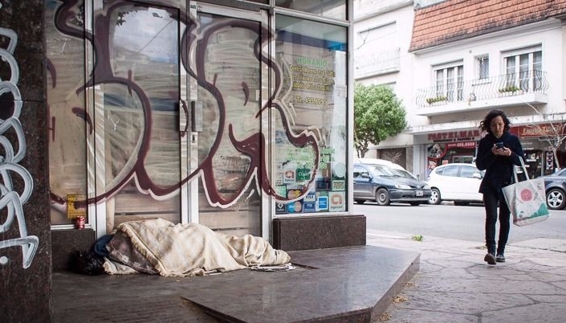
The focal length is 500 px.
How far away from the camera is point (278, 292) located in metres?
3.99

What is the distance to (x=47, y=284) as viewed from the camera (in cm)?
276

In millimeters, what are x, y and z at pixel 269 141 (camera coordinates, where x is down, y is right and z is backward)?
(-246, -164, -5949)

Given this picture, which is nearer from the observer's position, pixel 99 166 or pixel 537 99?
pixel 99 166

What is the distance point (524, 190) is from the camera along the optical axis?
5.75 m

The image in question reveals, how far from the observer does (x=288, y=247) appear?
19.2 feet

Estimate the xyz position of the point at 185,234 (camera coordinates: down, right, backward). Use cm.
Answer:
(72, -97, -493)

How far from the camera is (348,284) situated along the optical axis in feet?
14.0

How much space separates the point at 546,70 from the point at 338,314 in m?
21.1

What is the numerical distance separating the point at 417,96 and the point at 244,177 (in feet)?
72.2

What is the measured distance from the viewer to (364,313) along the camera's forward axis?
3.54 meters

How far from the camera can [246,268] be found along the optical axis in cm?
499

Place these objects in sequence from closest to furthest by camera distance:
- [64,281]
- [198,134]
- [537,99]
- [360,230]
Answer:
[64,281]
[198,134]
[360,230]
[537,99]

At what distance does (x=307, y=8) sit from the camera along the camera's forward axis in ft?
20.5

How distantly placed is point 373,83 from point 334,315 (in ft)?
85.6

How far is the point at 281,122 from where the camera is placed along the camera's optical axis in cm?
610

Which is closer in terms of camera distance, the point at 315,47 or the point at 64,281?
the point at 64,281

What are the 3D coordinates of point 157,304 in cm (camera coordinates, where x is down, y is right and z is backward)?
(103, -90, -357)

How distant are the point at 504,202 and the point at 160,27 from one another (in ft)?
14.5

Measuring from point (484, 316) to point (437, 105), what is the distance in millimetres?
22076

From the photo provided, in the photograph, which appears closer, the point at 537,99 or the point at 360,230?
the point at 360,230

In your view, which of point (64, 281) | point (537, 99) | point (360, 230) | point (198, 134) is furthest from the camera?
point (537, 99)

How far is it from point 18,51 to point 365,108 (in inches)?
979
